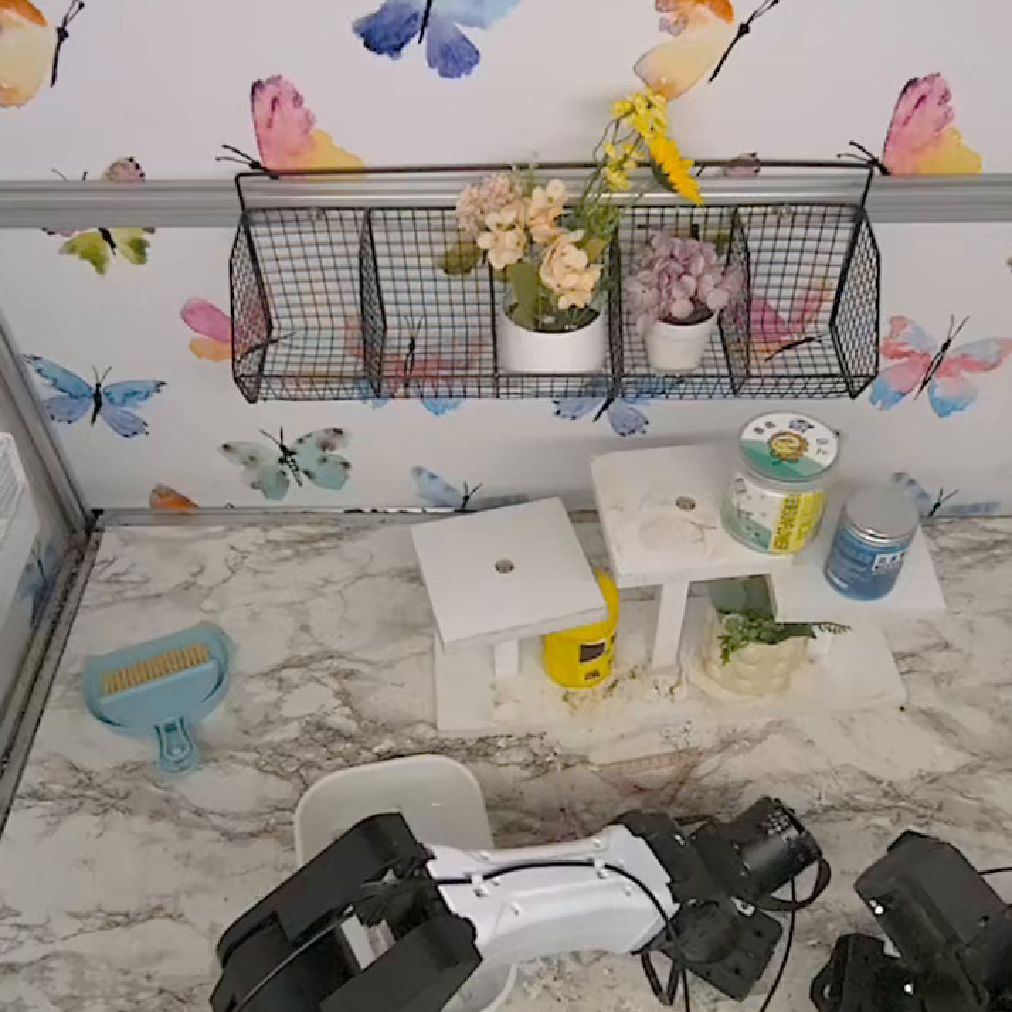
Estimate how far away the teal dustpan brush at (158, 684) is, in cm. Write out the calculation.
Actual span ≈ 14.3 cm
Edges: (86, 704), (230, 665)
Apparent span = √((230 − 86)² + (704 − 665)²) = 149 px
Focal length ≈ 1070 px
Depth = focal length × actual span ÷ apparent span = 1070 × 14.3 ÷ 149 = 102.7 cm
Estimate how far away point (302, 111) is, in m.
0.920
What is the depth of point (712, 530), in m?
0.908
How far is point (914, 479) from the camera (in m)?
1.234
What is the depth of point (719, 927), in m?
0.696
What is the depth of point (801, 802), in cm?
100.9
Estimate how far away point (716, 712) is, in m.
1.060
